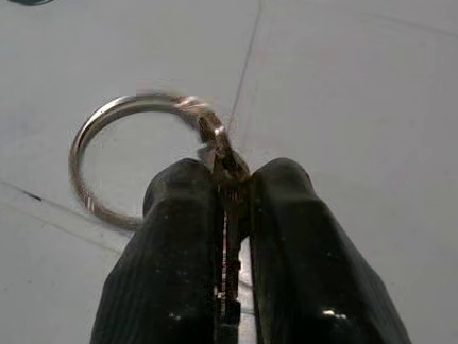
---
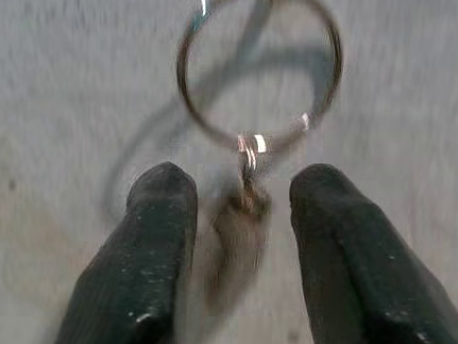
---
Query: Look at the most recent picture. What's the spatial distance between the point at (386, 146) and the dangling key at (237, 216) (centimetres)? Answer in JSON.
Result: {"value_cm": 4.7}
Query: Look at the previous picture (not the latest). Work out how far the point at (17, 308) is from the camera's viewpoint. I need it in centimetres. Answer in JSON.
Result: {"value_cm": 9.5}
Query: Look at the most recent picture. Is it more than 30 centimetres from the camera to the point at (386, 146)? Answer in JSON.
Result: {"value": false}
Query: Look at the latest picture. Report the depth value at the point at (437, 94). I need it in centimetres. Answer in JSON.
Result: {"value_cm": 10.7}
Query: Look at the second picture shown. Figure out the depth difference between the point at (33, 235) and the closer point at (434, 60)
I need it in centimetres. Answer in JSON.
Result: {"value_cm": 6.7}
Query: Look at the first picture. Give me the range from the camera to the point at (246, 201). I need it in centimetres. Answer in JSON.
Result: {"value_cm": 11.8}
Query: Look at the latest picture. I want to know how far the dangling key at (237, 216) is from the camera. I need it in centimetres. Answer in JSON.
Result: {"value_cm": 13.4}
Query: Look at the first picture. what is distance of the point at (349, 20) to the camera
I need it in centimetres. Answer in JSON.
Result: {"value_cm": 15.6}
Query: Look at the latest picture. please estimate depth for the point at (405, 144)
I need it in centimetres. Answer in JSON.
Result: {"value_cm": 11.4}
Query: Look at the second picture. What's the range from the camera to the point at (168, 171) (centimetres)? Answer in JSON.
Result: {"value_cm": 12.1}
